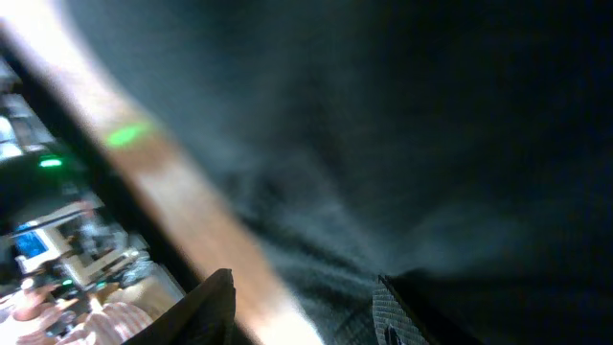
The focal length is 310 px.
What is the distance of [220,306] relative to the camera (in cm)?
8.4

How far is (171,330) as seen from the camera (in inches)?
2.29

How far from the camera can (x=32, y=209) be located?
0.919 feet

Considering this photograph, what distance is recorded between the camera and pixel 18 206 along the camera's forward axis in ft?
0.893

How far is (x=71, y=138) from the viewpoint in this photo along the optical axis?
331 mm

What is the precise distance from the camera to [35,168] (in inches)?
11.49

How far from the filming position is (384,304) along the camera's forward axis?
3.36 inches

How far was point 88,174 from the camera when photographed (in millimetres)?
321

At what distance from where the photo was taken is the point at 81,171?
318mm
